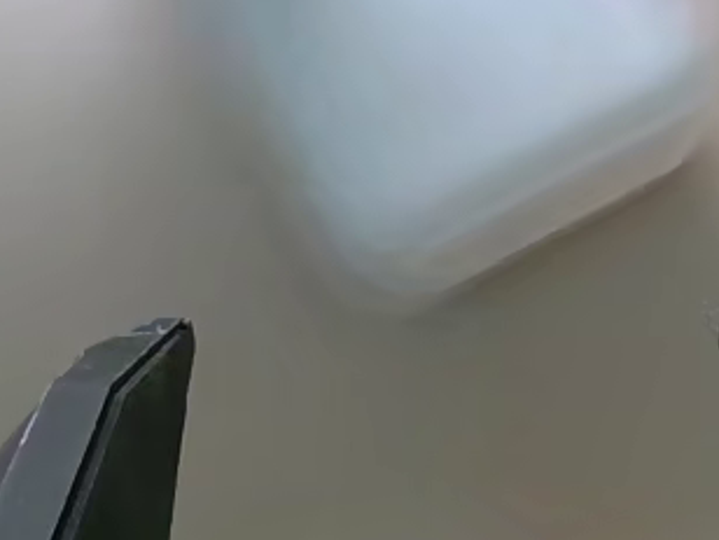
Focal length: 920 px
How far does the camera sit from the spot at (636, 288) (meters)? ~0.203 meters
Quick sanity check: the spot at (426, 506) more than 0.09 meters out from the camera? yep
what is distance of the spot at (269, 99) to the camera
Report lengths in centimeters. ~23.2 centimeters
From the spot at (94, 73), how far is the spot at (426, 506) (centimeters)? ~14.4 centimeters
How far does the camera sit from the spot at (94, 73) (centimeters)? ~24.8 centimeters
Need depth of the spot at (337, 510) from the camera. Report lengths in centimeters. ~19.2 centimeters
